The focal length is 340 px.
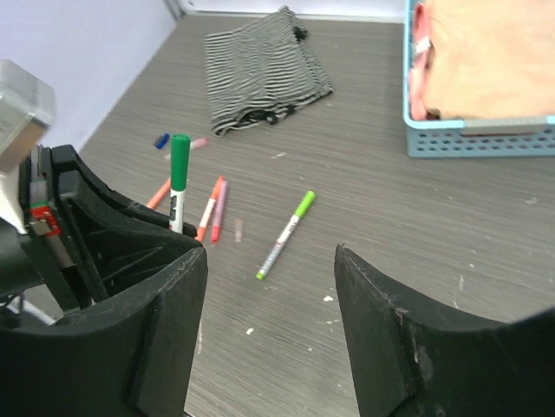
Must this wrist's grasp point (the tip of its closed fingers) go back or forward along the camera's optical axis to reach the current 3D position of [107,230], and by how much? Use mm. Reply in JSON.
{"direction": "forward", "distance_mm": 61}

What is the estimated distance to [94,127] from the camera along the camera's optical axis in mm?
769

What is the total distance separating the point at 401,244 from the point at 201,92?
47.8 centimetres

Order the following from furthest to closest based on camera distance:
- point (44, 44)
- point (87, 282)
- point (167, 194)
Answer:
point (44, 44) > point (167, 194) > point (87, 282)

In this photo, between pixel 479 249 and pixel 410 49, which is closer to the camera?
pixel 479 249

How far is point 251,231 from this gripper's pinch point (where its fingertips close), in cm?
34.5

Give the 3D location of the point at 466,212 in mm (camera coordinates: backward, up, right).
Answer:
(-421, 0, 242)

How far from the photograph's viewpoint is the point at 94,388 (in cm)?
6.2

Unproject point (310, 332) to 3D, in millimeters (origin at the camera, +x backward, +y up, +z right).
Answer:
(-407, -143, 44)

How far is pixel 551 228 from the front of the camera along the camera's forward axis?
1.265 feet

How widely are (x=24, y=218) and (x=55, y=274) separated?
0.04 metres

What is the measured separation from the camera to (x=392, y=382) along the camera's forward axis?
0.08m

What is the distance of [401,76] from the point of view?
55.1 centimetres

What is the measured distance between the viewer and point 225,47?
699 millimetres

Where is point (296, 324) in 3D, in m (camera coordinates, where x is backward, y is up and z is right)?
(-0.416, -0.137, 0.028)

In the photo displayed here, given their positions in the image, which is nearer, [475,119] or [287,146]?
[475,119]

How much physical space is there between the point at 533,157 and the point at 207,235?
0.45m

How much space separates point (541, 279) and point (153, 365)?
0.43m

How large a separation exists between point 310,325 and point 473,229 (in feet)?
0.75

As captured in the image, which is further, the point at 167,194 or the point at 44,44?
the point at 44,44

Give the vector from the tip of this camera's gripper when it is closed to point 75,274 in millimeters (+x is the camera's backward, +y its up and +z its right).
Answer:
(-65, -22, -123)

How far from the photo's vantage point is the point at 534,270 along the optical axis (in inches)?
14.64

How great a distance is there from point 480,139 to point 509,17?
0.18 metres

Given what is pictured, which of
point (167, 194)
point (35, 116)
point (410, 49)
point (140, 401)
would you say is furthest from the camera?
point (167, 194)

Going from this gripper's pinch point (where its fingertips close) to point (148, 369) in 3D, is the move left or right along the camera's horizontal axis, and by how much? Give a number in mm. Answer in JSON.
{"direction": "left", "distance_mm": 28}

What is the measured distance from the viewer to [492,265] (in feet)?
1.26

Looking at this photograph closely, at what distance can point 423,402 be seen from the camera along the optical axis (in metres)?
0.07
